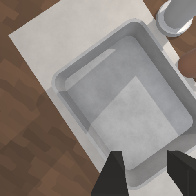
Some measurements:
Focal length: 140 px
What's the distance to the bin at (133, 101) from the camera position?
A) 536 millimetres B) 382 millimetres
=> B)
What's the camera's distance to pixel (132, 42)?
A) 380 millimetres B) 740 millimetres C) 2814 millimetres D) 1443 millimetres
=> A)
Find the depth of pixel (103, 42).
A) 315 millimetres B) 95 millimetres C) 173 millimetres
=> A)
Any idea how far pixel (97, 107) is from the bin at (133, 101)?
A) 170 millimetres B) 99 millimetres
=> B)
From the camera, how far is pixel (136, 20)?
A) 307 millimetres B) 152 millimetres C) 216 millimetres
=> A)
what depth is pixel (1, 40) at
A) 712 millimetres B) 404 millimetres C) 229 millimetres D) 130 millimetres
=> B)
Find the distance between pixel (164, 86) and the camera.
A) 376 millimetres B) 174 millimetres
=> A)
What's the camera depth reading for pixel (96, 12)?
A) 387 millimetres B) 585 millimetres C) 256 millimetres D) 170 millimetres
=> A)
